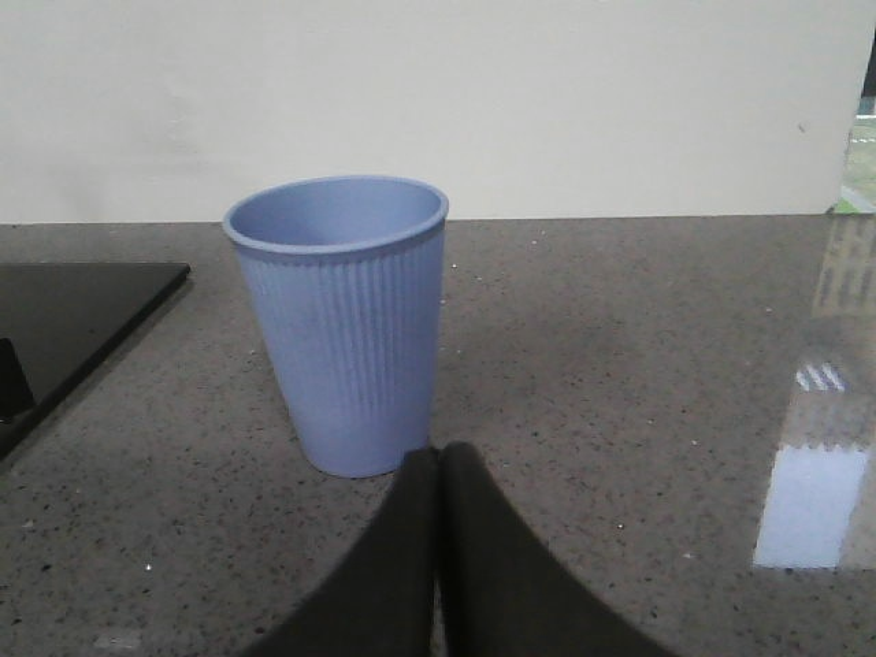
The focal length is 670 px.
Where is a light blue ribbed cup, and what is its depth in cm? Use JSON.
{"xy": [338, 253], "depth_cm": 21.5}
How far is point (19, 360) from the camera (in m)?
0.35
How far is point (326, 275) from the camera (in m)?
0.22
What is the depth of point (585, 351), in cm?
35.6
